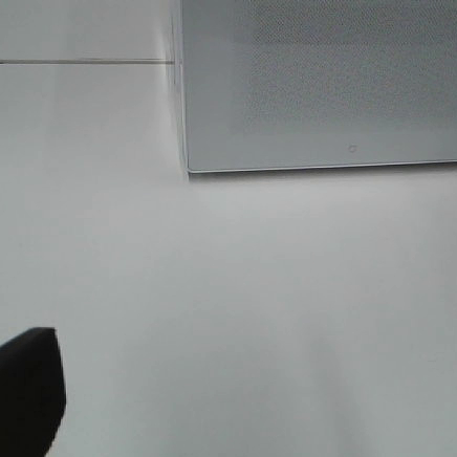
Question: From the tips of the fingers, how far forward along the approach axis is the white microwave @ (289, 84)? [cm] Tell me briefly.
Answer: About 36.1 centimetres.

Question: Left or right of the gripper: the white microwave? Tell me briefly.
Answer: Easy: right.

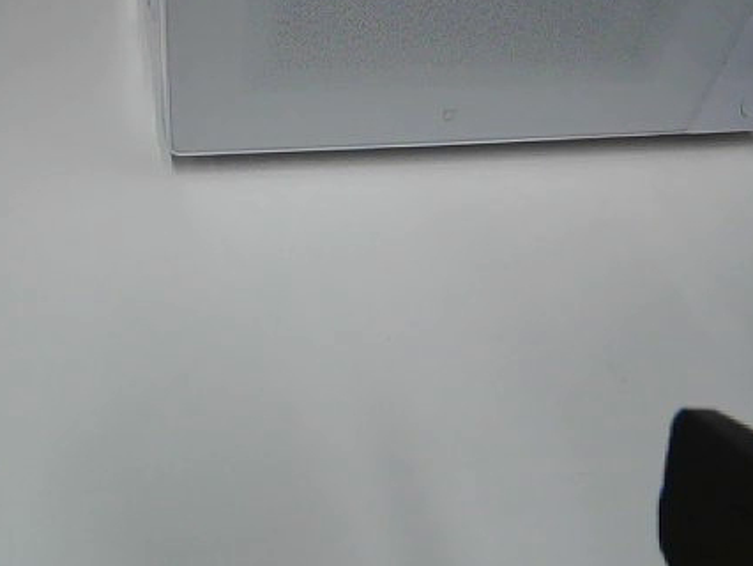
Question: From the tips of the fingers, how far forward along the approach axis is the white microwave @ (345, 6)? [cm] Tell me briefly.
Answer: About 36.1 centimetres.

Question: Left or right of the gripper: the white microwave? Tell me briefly.
Answer: Easy: right.

